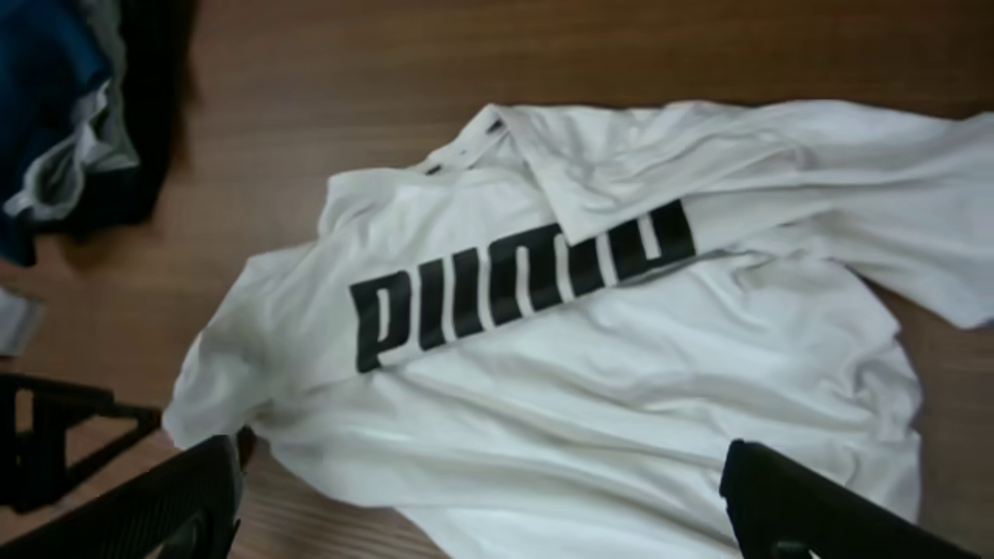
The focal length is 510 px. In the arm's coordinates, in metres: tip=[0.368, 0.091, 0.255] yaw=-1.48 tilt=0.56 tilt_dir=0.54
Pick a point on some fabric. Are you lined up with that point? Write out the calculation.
Fabric: pixel (502, 362)
Going straight down, the gripper lands at: (595, 355)
Gap right in the picture ≈ -0.068 m
Gap up in the picture ≈ -0.007 m
Picture right, in the arm's axes = (cos(yaw), sin(yaw)) = (cos(-1.48), sin(-1.48)) = (0.091, -0.996)
Picture up, in the arm's axes = (-sin(yaw), cos(yaw)) = (0.996, 0.091)
Move = gap right × picture right + gap up × picture up = -0.068 × (0.091, -0.996) + (-0.007) × (0.996, 0.091) = (-0.013, 0.067) m
New position = tip + move = (0.368, 0.091) + (-0.013, 0.067) = (0.355, 0.158) m
Distance to move = √((-0.013)² + 0.067²) = 0.068 m
Lined up (within 0.02 m)? 0.068 ≥ 0.02, so no
